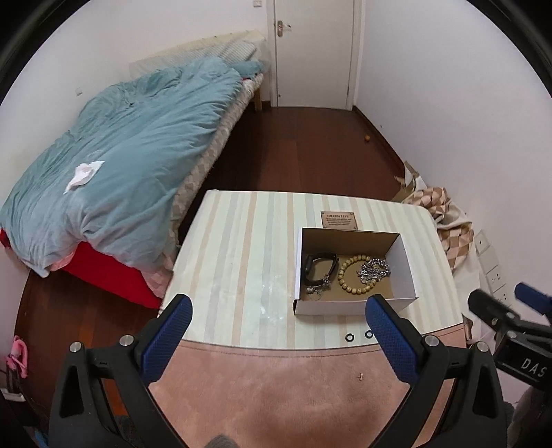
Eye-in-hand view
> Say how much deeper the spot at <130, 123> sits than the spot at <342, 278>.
11.0 inches.
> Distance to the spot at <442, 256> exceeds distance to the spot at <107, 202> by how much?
2.4 inches.
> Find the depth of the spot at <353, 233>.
12.8 inches.
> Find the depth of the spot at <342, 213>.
17.3 inches.
